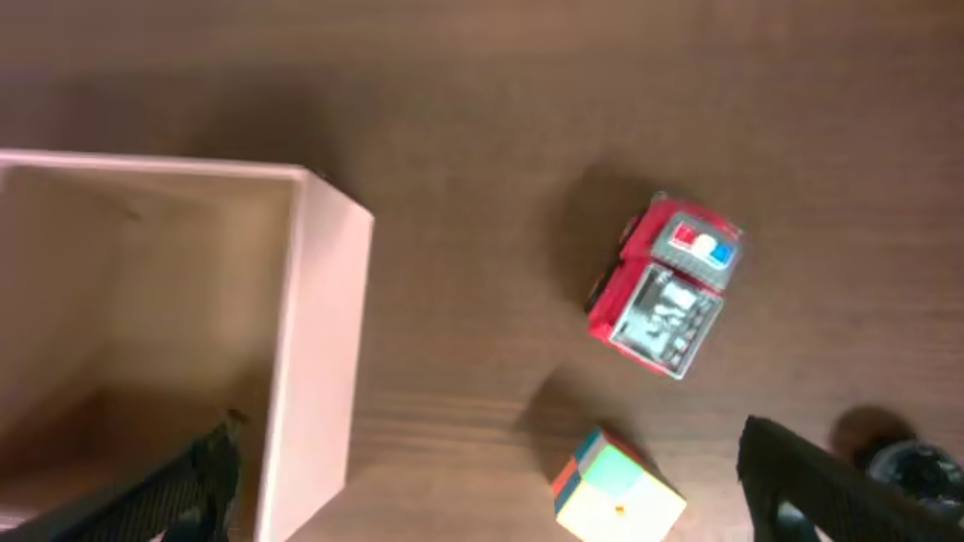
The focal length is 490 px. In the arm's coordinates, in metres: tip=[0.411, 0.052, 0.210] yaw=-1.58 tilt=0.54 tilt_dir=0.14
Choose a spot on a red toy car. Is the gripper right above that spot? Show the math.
Red toy car: at (661, 286)
Where the gripper would land: (509, 358)
Error right in the picture: about 0.077 m
Error up in the picture: about 0.042 m
Picture right, in the arm's axes = (cos(yaw), sin(yaw)) = (cos(-1.58), sin(-1.58)) = (-0.009, -1.000)
Picture up, in the arm's axes = (-sin(yaw), cos(yaw)) = (1.000, -0.009)
Move = error right * picture right + error up * picture up = 0.077 * (-0.009, -1.000) + 0.042 * (1.000, -0.009) = (0.041, -0.077) m
Target = tip + move = (0.411, 0.052) + (0.041, -0.077) = (0.452, -0.025) m
Length of the move = sqrt(0.041^2 + (-0.077)^2) = 0.087 m
Lined up (within 0.02 m)? 0.087 >= 0.02, so no
